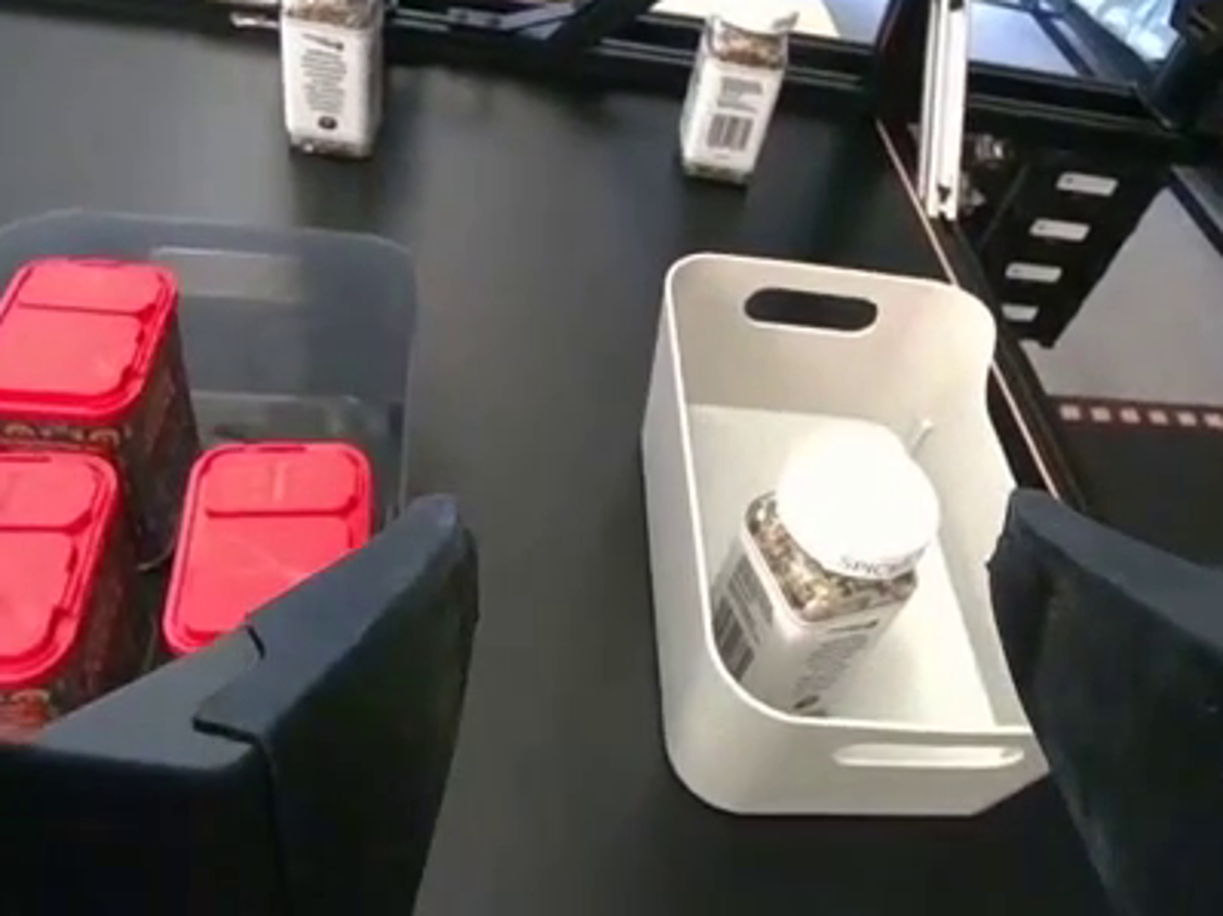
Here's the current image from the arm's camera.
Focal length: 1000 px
Which half of the frame is the better place to drop a tool that must not touch the white cap seen at (853, 488), left or right? -> left
If the image centre were the origin and the x-axis pointed left, would the white plastic tub seen at (921, 749)'s x value be positive or negative? -> negative
